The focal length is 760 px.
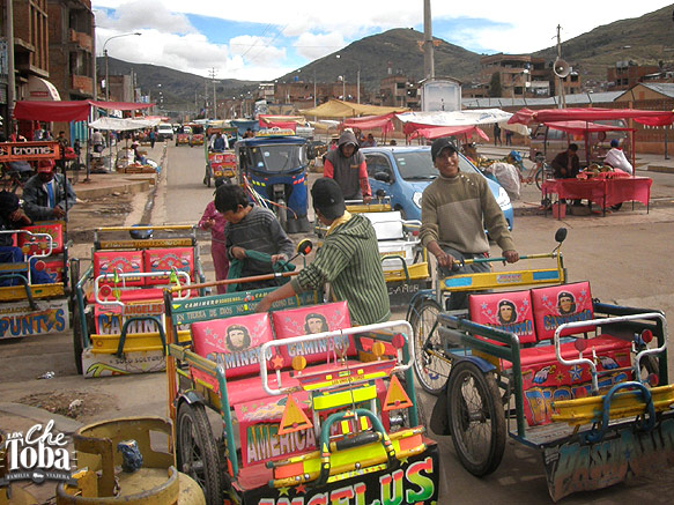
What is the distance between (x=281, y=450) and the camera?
157 inches

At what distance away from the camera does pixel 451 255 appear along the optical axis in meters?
6.28

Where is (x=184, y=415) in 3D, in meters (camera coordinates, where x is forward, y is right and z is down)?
(4.53, -0.91, 0.97)

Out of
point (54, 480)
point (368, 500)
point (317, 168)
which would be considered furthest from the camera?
point (317, 168)

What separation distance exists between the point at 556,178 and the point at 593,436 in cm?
1524

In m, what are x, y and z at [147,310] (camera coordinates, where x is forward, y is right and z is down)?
(7.51, -1.87, 0.57)

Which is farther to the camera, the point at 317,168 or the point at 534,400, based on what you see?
the point at 317,168

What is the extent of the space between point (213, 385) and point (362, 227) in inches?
56.6

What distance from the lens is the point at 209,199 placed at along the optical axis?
24.0 meters

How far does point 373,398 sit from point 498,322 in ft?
5.54

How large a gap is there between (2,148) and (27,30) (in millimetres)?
34467

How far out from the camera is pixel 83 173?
1310 inches

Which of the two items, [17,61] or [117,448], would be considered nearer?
[117,448]

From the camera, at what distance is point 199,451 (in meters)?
4.42

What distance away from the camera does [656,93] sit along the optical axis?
40.8 meters

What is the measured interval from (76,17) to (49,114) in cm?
5377

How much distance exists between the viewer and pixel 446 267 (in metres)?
6.13

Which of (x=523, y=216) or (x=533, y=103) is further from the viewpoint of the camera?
(x=533, y=103)

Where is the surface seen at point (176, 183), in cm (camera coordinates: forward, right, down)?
(3107, -656, -283)

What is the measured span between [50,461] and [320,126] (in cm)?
4655

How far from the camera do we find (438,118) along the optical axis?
21.8 meters

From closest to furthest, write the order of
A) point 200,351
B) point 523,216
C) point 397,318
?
point 200,351
point 397,318
point 523,216

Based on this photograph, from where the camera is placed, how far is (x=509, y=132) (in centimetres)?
6144
